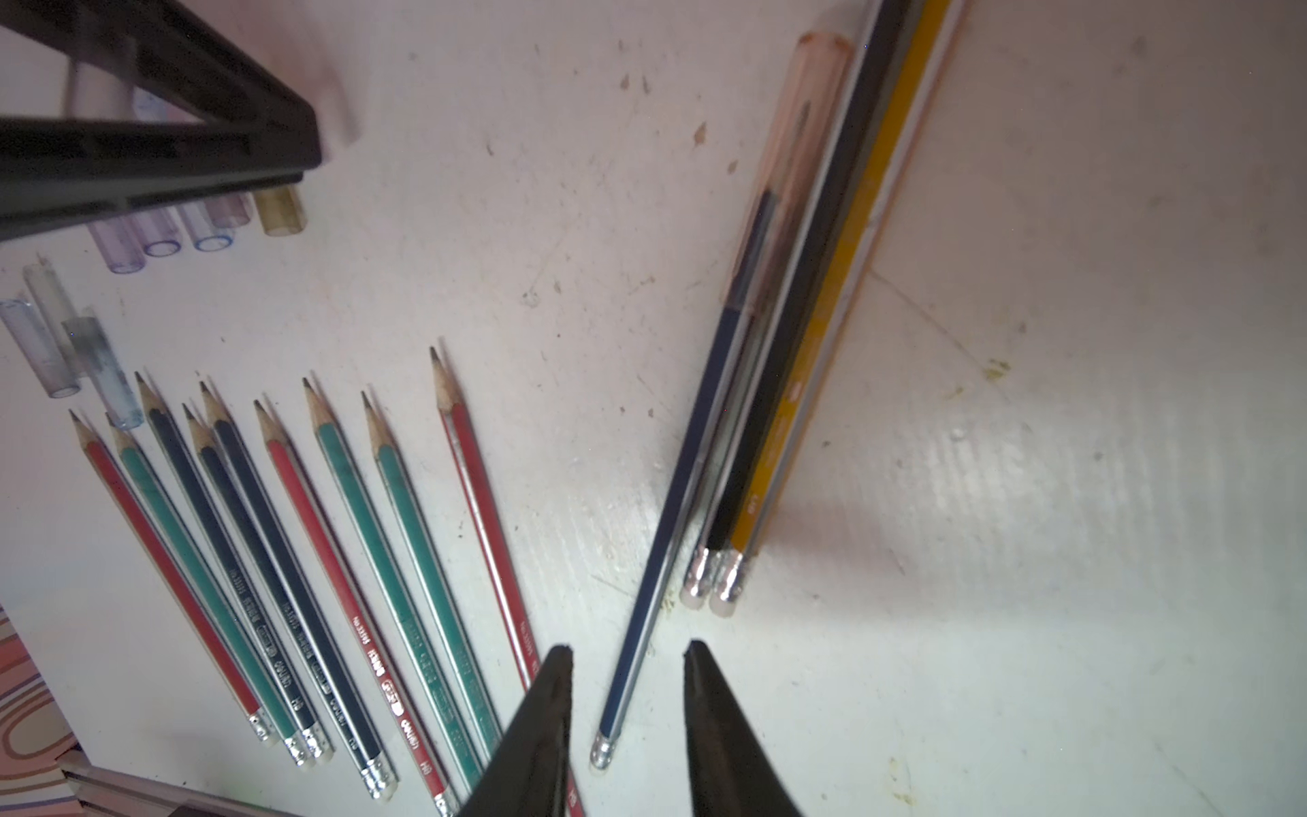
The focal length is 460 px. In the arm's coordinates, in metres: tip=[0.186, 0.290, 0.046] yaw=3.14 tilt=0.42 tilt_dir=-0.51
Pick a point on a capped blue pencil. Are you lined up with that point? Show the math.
Capped blue pencil: pixel (679, 496)
Going straight down, the gripper lands at: (680, 573)
Error right in the image ≈ -0.001 m
Error up in the image ≈ 0.021 m
Image right, in the arm's axes = (cos(yaw), sin(yaw)) = (cos(3.14), sin(3.14)) = (-1.000, 0.002)
Image up, in the arm's axes = (-sin(yaw), cos(yaw)) = (-0.002, -1.000)
Move = error right × image right + error up × image up = -0.001 × (-1.000, 0.002) + 0.021 × (-0.002, -1.000) = (0.001, -0.021) m
Goal = tip + move = (0.186, 0.290) + (0.001, -0.021) = (0.187, 0.269) m
Length of the move = √(0.001² + (-0.021)²) = 0.021 m
Lined up (within 0.02 m)? 0.021 ≥ 0.02, so no
